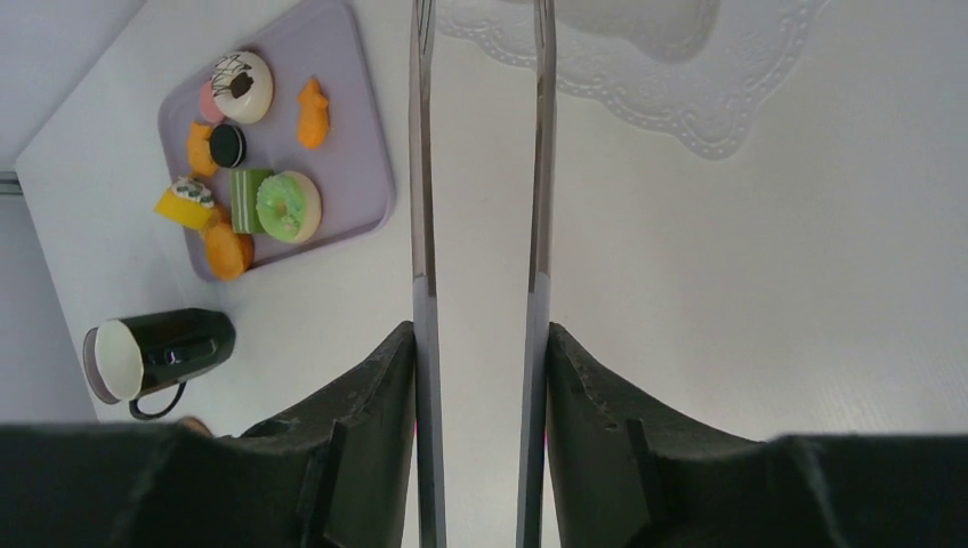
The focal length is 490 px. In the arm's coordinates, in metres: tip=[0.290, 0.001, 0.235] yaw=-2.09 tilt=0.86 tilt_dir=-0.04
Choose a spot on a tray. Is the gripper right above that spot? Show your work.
Tray: pixel (307, 45)
Spot straight below the gripper: (636, 253)
Gap right in the image ≈ -0.311 m
Gap up in the image ≈ 0.181 m
Image right, in the arm's axes = (cos(yaw), sin(yaw)) = (cos(-2.09), sin(-2.09)) = (-0.496, -0.868)
Image up, in the arm's axes = (-sin(yaw), cos(yaw)) = (0.868, -0.496)
Move = gap right × image right + gap up × image up = -0.311 × (-0.496, -0.868) + 0.181 × (0.868, -0.496) = (0.311, 0.180) m
New position = tip + move = (0.290, 0.001) + (0.311, 0.180) = (0.601, 0.181) m
Distance to move = √(0.311² + 0.180²) = 0.359 m
Lined up (within 0.02 m)? 0.359 ≥ 0.02, so no
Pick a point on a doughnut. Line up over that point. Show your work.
Doughnut: pixel (287, 200)
Spot straight below the gripper: (636, 253)
Gap right in the image ≈ -0.313 m
Gap up in the image ≈ 0.035 m
Image right, in the arm's axes = (cos(yaw), sin(yaw)) = (cos(-2.09), sin(-2.09)) = (-0.496, -0.868)
Image up, in the arm's axes = (-sin(yaw), cos(yaw)) = (0.868, -0.496)
Move = gap right × image right + gap up × image up = -0.313 × (-0.496, -0.868) + 0.035 × (0.868, -0.496) = (0.186, 0.254) m
New position = tip + move = (0.290, 0.001) + (0.186, 0.254) = (0.476, 0.255) m
Distance to move = √(0.186² + 0.254²) = 0.315 m
Lined up before the move (within 0.02 m)? 0.315 ≥ 0.02, so no
